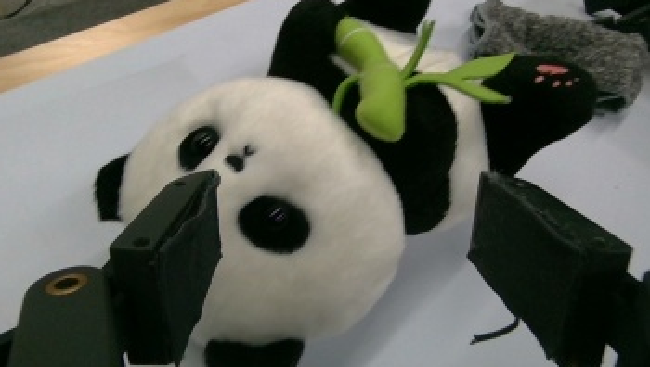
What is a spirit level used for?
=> It is used to check whether a surface is perfectly horizontal or vertical.
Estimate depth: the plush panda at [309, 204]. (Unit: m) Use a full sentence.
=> The depth of the plush panda at [309, 204] is 0.160 m.
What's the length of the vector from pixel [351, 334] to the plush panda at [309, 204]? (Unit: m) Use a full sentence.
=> The distance from pixel [351, 334] to the plush panda at [309, 204] is 0.108 m.
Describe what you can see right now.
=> A black and white plush panda with a piece of toy bamboo lies on a pale surface in front of my dark gripper, with a fuzzy grey item behind it.
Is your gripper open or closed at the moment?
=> My gripper is open.
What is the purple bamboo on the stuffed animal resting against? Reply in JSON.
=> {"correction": "The bamboo is green, not purple.", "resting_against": "the toy's black and white body"}
